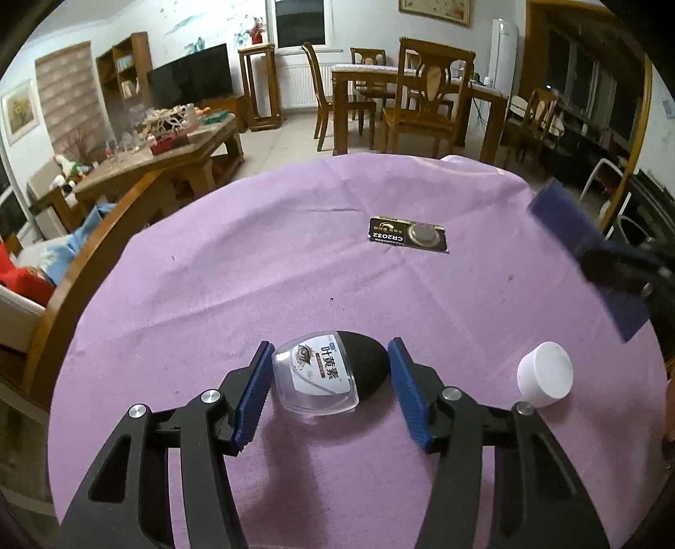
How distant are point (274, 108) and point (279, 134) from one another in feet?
1.750

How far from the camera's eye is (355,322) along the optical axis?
0.145 m

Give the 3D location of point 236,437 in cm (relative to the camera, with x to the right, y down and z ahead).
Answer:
(-2.7, 4.4, 6.1)

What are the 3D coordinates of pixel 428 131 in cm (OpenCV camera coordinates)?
(60.3, -94.3, 135.7)

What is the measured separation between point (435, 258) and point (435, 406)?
126 mm

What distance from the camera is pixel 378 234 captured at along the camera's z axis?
18.9cm

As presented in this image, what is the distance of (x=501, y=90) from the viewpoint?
212.0 cm

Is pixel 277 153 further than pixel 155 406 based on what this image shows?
Yes

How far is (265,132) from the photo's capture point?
258.1 cm

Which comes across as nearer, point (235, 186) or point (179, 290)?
point (179, 290)

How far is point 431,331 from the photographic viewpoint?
0.139m

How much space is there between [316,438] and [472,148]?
3086 mm

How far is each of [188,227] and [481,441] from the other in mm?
238

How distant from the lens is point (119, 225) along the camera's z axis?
21.18 inches

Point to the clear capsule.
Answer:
(329,378)

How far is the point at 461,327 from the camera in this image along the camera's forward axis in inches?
5.52

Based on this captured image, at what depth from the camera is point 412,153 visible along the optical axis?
208.1cm

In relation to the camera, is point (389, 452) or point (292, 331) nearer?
point (389, 452)
